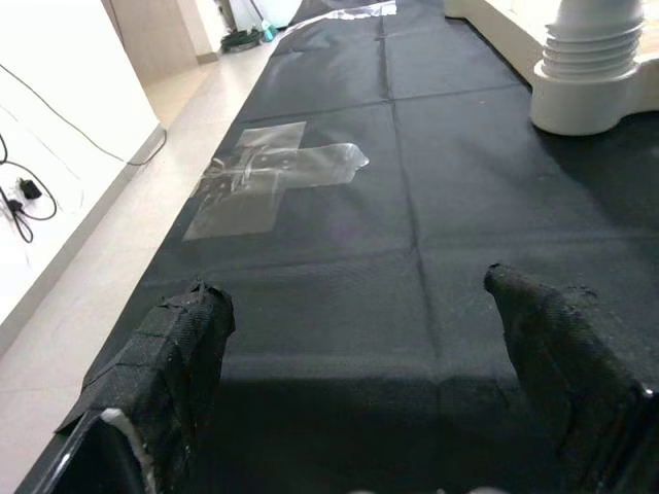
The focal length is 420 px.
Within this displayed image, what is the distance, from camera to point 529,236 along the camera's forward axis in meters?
0.208

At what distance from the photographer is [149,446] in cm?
6.2

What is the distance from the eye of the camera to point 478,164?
0.267 meters

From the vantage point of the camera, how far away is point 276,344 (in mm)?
187

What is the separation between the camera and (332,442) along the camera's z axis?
0.552 ft

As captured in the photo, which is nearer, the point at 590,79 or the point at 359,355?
the point at 359,355

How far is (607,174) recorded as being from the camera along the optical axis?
233mm

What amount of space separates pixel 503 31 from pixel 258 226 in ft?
1.005

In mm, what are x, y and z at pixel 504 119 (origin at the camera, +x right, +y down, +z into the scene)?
(127, -92, 306)

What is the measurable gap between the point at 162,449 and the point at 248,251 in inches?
7.03

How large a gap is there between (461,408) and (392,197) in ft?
0.451

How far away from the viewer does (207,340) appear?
83mm

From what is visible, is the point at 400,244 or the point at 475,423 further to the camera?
the point at 400,244

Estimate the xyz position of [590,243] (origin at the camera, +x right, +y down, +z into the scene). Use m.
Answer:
(0.123, -0.001, 0.197)

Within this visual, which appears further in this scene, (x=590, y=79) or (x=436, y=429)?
(x=590, y=79)

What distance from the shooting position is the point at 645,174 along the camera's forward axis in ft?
0.746

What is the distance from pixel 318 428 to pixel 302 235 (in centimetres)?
11.2
